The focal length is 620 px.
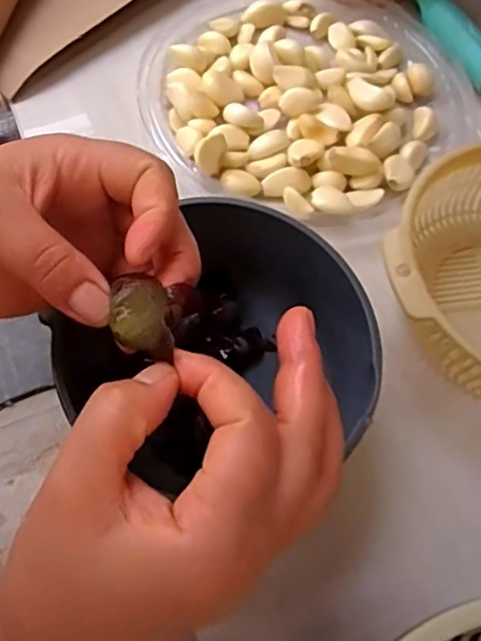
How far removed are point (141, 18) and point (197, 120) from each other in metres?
0.12

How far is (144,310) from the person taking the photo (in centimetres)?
22.0

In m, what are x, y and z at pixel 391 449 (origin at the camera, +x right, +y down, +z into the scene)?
(0.079, 0.066, 0.368)

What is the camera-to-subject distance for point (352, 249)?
16.26 inches

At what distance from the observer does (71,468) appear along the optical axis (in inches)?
8.00

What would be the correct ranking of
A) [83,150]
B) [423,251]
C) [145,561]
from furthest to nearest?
[423,251], [83,150], [145,561]

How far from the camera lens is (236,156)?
0.42 m

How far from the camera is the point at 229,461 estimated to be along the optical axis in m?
0.21

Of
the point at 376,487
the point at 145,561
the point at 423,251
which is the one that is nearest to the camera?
the point at 145,561

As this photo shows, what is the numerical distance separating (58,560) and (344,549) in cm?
18.1

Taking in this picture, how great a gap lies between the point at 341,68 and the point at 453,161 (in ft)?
0.43

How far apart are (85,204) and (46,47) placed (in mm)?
250

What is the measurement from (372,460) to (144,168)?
8.29 inches

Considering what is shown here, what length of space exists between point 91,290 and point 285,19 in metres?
0.35

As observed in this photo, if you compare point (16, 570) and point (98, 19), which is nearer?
point (16, 570)

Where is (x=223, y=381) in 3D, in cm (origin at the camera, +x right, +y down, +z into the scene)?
(-0.7, 2.0, 22.2)

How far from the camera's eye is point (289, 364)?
24.3 cm

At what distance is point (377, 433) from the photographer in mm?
370

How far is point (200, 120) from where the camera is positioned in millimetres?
429

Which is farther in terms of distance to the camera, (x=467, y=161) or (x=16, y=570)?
(x=467, y=161)

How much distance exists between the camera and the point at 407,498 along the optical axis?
35.5cm

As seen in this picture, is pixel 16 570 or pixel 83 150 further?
pixel 83 150

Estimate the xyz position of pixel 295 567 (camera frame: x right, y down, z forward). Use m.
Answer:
(0.025, 0.122, 0.348)
